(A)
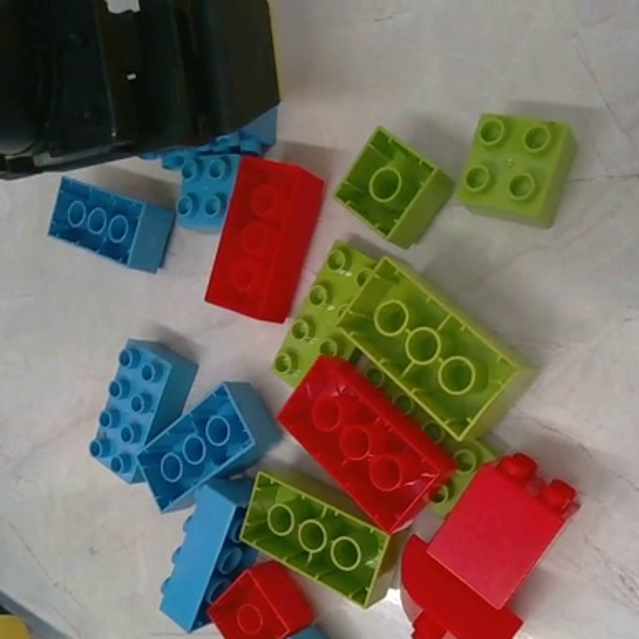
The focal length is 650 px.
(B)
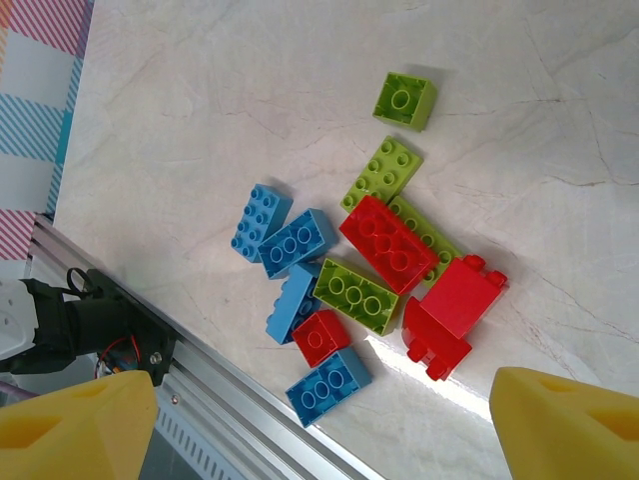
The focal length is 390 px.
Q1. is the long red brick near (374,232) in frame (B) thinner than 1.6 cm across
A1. No.

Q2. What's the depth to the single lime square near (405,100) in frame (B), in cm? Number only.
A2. 27.4

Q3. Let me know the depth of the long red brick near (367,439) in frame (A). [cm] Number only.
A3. 24.2

